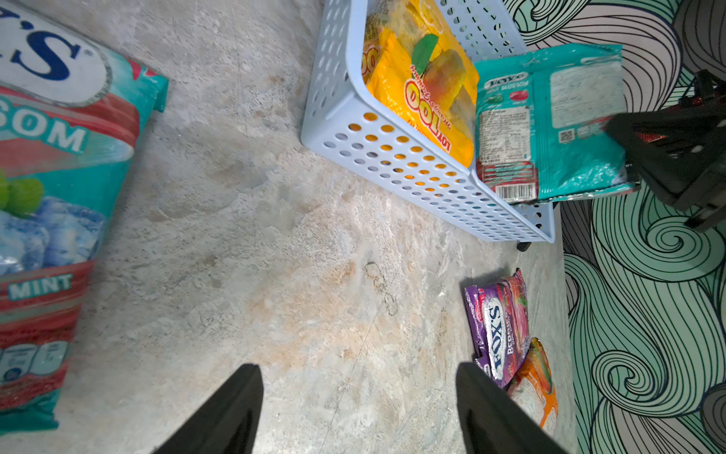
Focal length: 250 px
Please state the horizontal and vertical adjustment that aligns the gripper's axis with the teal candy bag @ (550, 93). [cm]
right: 21.5 centimeters / up: 8.8 centimeters
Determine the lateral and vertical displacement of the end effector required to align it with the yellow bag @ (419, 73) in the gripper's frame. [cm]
right: 5.6 centimeters / up: 10.4 centimeters
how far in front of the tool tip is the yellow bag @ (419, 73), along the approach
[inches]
8.2 inches
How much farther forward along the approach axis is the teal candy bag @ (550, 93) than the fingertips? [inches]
10.1 inches
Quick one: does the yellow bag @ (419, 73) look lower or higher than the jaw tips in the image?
higher
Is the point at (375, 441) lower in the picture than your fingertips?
yes
